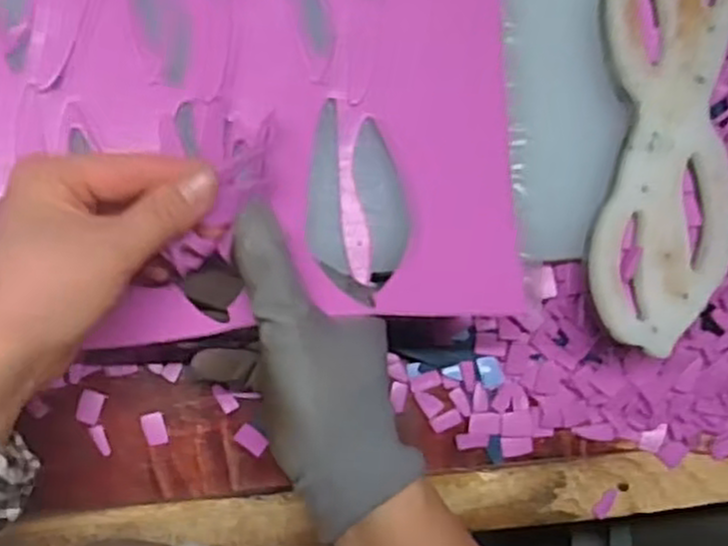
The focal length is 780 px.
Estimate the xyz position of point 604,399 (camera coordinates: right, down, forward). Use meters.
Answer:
(0.130, 0.073, 0.441)

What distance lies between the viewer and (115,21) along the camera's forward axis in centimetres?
38.7

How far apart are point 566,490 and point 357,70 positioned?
0.800 ft

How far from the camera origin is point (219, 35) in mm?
394

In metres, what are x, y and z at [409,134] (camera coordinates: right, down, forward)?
(0.020, -0.063, 0.400)

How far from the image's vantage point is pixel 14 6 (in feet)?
1.239

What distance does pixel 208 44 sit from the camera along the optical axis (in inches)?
15.45

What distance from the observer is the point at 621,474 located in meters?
0.437

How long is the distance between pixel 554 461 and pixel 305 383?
0.598 ft

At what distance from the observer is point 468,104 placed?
1.316 feet

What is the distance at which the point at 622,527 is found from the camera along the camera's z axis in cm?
69.6

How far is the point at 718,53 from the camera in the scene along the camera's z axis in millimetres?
411

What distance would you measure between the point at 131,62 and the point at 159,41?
17 millimetres

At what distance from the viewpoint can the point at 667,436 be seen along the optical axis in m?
0.450

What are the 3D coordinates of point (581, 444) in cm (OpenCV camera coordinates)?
(12.1, 10.0, 44.7)
